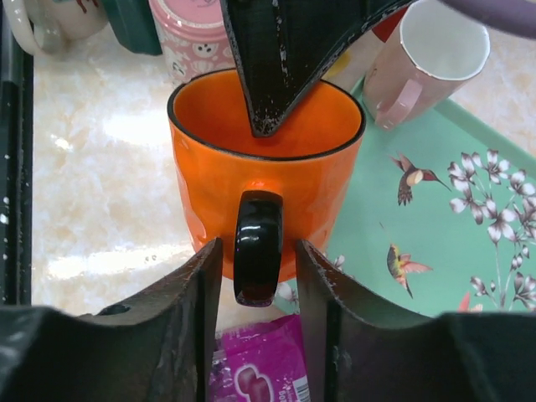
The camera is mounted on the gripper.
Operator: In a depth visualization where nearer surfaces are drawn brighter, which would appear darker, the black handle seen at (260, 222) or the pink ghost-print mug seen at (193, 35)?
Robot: The pink ghost-print mug.
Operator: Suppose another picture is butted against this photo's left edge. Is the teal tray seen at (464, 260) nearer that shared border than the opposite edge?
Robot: No.
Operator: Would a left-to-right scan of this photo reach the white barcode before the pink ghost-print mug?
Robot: No.
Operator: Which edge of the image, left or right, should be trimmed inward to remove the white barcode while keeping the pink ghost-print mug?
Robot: Right.
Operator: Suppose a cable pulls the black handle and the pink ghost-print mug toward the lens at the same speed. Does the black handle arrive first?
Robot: Yes.
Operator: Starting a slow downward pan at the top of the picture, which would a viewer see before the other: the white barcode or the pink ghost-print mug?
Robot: The pink ghost-print mug.
